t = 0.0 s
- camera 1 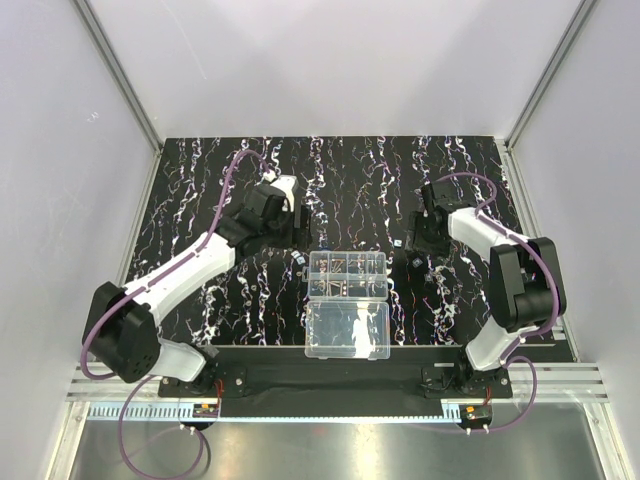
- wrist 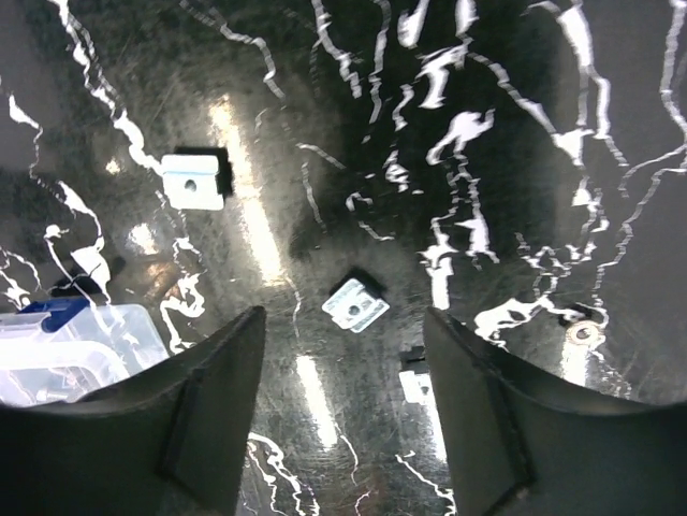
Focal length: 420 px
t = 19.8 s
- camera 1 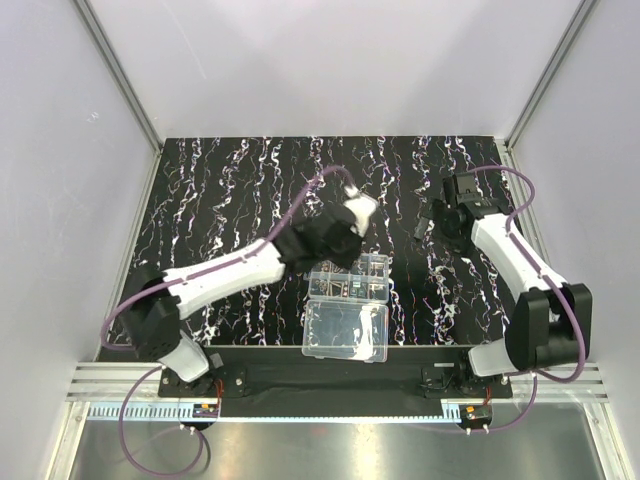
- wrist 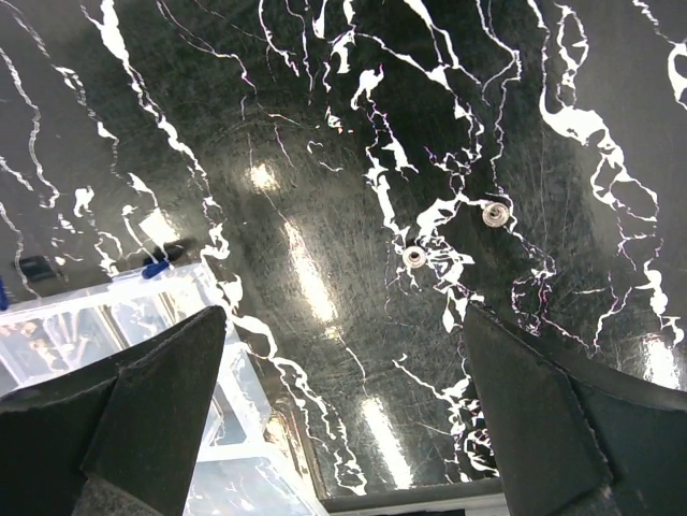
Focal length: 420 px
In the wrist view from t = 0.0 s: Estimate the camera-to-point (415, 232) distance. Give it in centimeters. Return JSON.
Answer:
{"estimate_cm": 15.6}
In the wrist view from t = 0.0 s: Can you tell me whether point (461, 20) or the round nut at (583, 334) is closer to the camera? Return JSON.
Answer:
{"estimate": "point (461, 20)"}
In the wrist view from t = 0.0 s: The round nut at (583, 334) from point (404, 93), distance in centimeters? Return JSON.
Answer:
{"estimate_cm": 11.8}
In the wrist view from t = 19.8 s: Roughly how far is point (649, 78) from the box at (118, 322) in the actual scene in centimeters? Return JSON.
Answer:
{"estimate_cm": 34.6}
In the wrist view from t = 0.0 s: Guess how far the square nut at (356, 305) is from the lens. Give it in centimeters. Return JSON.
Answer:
{"estimate_cm": 16.7}
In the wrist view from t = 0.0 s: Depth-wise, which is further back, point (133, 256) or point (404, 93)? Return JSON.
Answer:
{"estimate": "point (133, 256)"}
